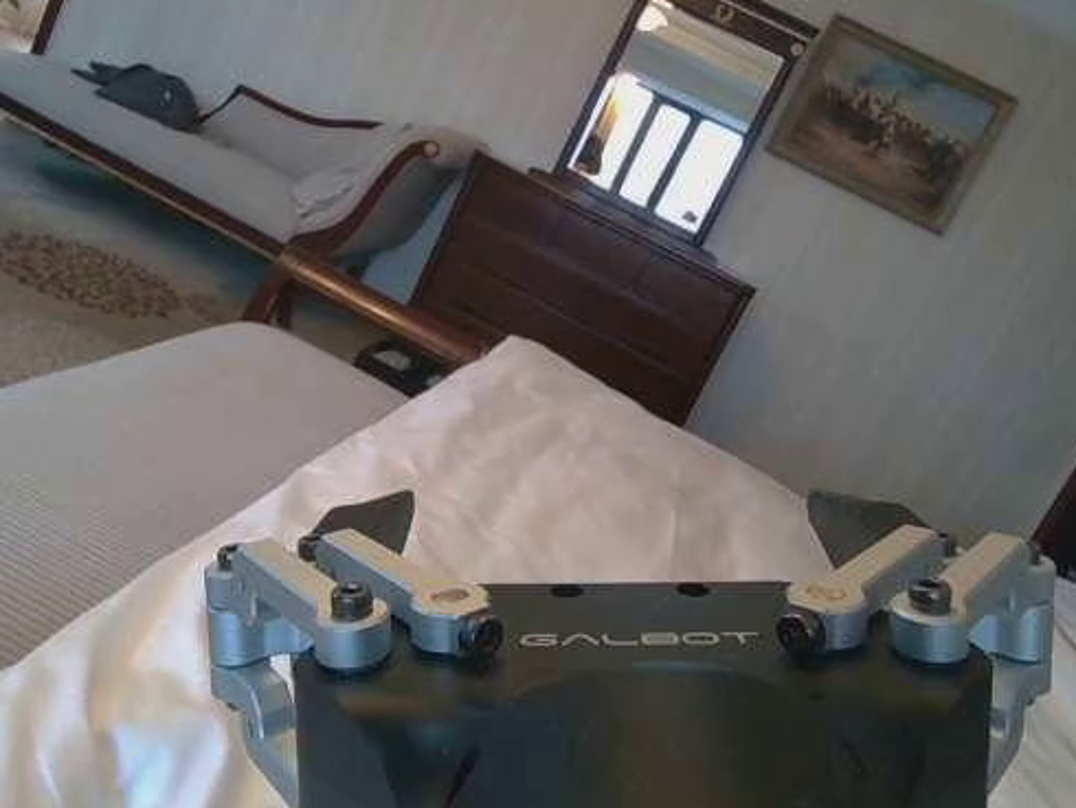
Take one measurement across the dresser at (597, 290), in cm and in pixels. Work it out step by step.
Physical size ~ 112.4 cm
Edge pixels: (447, 224), (722, 346)
Size in the image = sqrt((722 - 447)**2 + (346 - 224)**2) = 301 px
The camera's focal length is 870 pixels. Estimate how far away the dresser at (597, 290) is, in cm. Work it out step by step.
Depth = focal length * physical size / size in the image = 870 * 112.4 / 301 = 324.9 cm
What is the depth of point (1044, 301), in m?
3.489
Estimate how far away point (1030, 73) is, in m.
3.397
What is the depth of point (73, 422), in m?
1.105
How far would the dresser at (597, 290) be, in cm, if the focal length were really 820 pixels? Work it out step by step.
Depth = focal length * physical size / size in the image = 820 * 112.4 / 301 = 306.2 cm
